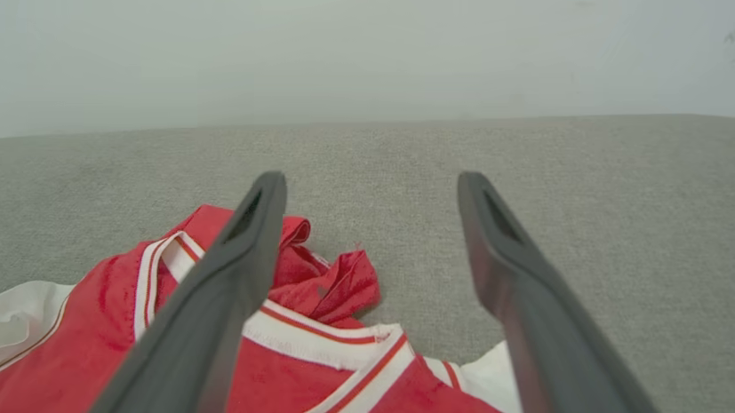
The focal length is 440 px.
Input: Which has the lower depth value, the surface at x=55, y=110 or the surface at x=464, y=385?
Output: the surface at x=464, y=385
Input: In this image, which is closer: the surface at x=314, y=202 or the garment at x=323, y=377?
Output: the garment at x=323, y=377
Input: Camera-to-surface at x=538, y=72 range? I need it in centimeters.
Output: roughly 57.9 cm
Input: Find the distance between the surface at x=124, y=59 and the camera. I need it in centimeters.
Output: roughly 63.8 cm
